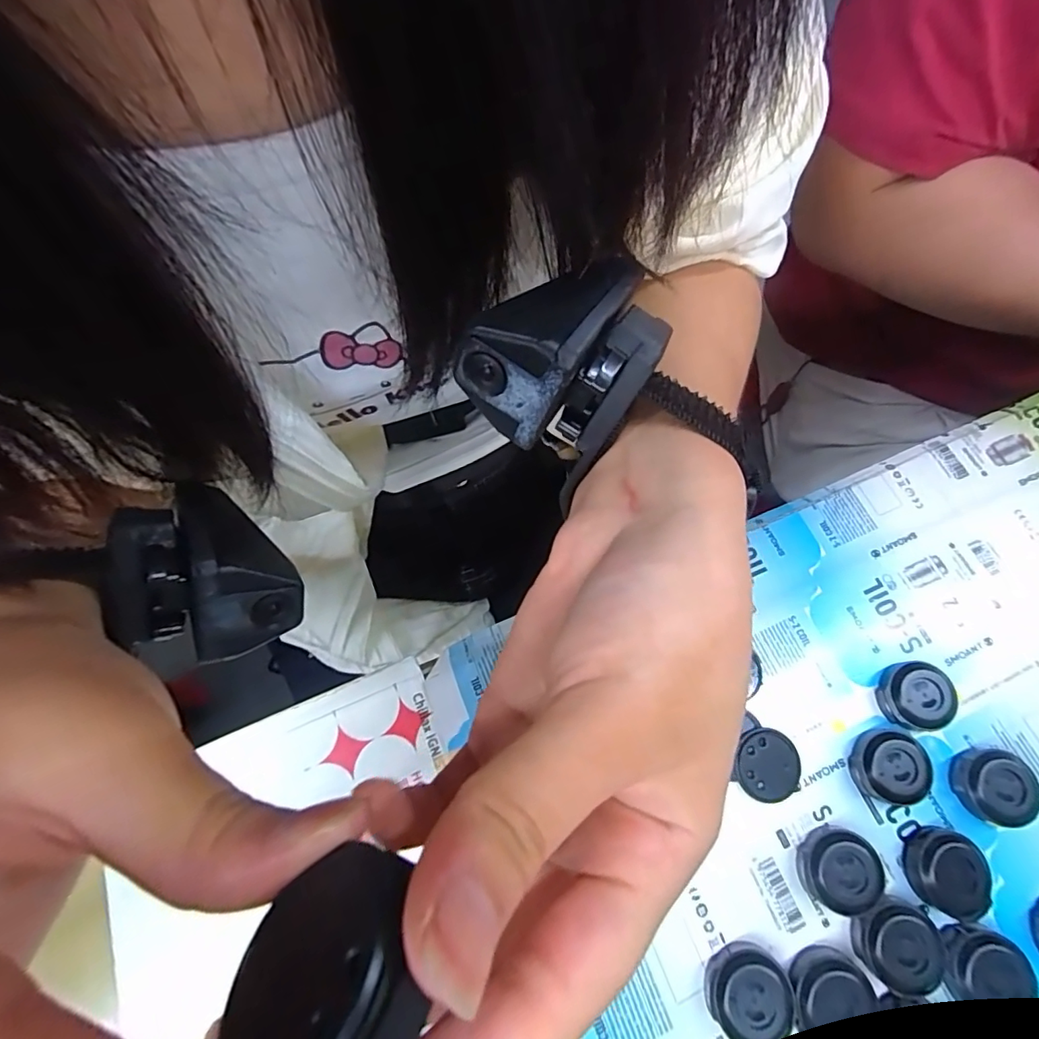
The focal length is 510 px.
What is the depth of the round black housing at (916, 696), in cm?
23.2
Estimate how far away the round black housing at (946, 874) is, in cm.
20.7
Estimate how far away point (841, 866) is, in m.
0.200
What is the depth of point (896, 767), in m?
0.214
